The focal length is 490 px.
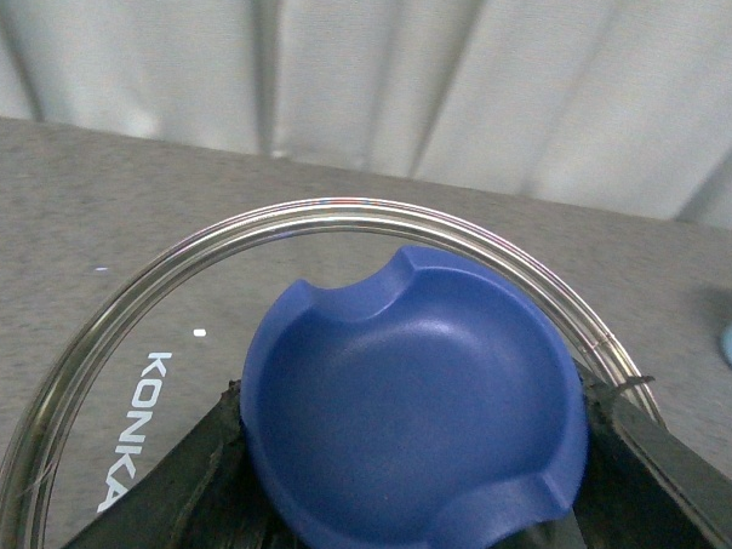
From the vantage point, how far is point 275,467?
7.5cm

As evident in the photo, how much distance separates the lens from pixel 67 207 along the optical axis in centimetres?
35.1

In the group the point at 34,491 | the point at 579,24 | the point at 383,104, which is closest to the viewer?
the point at 34,491

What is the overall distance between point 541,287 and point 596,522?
0.263 feet

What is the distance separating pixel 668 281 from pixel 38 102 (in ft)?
1.820

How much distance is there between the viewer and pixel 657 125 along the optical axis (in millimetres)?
387

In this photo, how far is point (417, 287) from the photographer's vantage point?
0.297 feet

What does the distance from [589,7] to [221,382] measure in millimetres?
327

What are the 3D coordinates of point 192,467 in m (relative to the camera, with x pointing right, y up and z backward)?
(-0.025, -0.028, -0.069)

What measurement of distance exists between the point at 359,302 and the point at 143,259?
0.287 meters

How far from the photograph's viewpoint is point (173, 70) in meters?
0.365

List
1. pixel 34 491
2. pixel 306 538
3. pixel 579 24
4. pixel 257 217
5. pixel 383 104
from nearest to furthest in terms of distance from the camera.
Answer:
pixel 306 538 → pixel 34 491 → pixel 257 217 → pixel 579 24 → pixel 383 104

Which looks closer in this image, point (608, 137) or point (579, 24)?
point (579, 24)

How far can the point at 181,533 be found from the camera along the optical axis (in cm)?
5.9

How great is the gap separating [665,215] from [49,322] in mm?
528

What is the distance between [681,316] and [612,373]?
31.3 centimetres

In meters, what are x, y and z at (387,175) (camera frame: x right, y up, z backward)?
(0.019, 0.089, -0.437)

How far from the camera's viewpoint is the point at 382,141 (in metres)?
0.415

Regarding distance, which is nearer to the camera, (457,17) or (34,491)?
(34,491)

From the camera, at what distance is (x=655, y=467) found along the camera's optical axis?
0.226 feet

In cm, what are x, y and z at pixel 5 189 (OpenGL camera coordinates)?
(-26.3, 6.2, -35.3)

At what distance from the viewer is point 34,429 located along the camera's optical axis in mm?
111

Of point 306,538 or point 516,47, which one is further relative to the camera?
point 516,47
